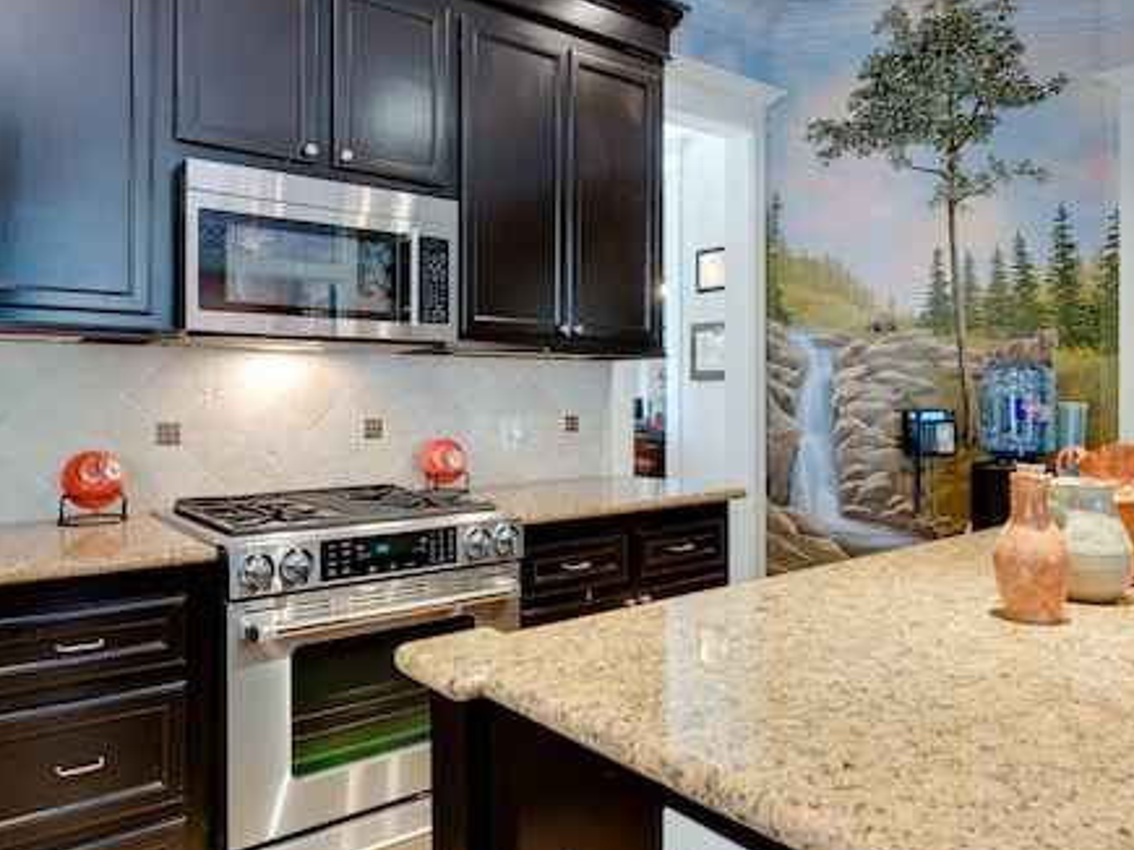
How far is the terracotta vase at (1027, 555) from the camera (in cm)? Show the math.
Edge pixels: (1032, 468), (1031, 623)
Physical size ≈ 23.0 cm
Apparent size = √((1032 − 1031)² + (623 − 468)²) = 155 px
Focal length ≈ 860 px
Distance from the camera = focal length × physical size ÷ apparent size = 860 × 23.0 ÷ 155 = 127.6 cm
